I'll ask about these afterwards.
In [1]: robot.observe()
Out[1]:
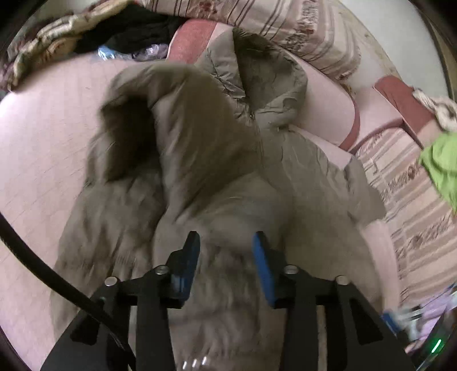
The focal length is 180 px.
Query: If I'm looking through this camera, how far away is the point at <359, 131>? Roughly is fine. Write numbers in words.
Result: fifty-nine centimetres
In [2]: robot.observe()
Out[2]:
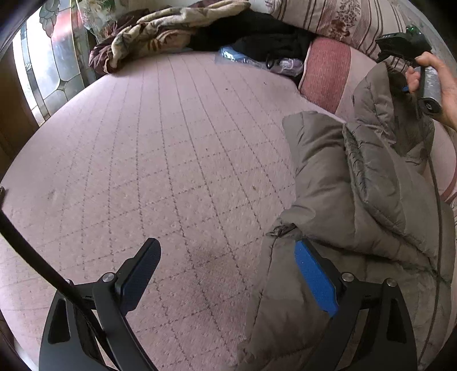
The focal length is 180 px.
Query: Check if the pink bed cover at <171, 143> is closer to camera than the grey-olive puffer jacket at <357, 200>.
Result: no
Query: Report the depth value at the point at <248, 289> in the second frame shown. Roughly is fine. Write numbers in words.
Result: thirteen centimetres
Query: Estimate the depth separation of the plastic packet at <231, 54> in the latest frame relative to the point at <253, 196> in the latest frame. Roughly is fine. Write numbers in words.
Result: nineteen centimetres
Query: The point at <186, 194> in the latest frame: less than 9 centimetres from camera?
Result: no
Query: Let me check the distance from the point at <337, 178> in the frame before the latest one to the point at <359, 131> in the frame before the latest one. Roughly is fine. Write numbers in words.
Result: forty-seven centimetres
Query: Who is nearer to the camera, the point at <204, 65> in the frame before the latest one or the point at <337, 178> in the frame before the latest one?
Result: the point at <204, 65> in the frame before the latest one
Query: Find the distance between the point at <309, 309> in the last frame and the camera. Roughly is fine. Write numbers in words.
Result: nine centimetres
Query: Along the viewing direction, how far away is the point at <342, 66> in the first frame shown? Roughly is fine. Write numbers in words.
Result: forty-one centimetres
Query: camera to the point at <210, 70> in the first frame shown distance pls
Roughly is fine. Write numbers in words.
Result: twenty-nine centimetres
